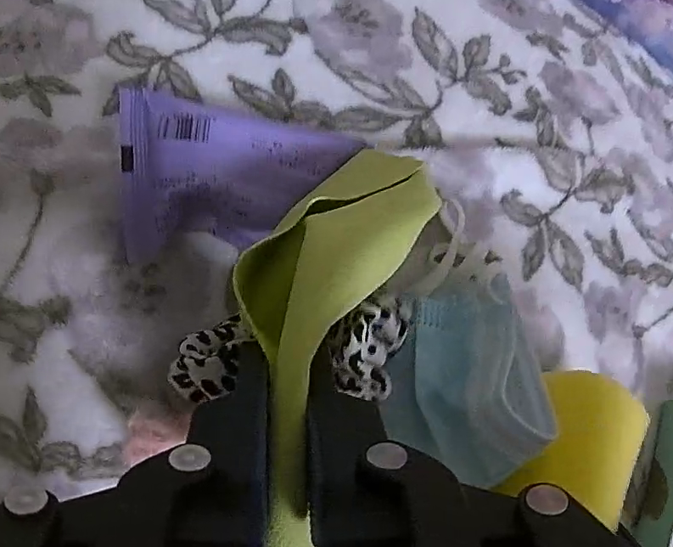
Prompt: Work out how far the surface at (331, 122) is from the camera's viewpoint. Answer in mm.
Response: Looking through the camera, the surface at (331, 122) is about 238 millimeters away.

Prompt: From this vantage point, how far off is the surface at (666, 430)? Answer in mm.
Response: The surface at (666, 430) has a depth from the camera of 243 millimeters.

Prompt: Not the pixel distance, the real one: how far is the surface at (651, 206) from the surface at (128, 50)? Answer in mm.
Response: distance from the surface at (651, 206) to the surface at (128, 50) is roughly 312 millimeters

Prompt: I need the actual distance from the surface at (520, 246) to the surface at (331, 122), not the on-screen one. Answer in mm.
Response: The surface at (520, 246) and the surface at (331, 122) are 112 millimeters apart.

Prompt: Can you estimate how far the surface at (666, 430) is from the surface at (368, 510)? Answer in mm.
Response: The surface at (368, 510) and the surface at (666, 430) are 254 millimeters apart.

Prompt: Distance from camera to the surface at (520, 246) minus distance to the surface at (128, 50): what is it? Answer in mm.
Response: Depth-wise, the surface at (520, 246) exceeds the surface at (128, 50) by 35 millimeters.

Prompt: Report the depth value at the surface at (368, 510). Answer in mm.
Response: The z-distance from the camera to the surface at (368, 510) is 75 millimeters.

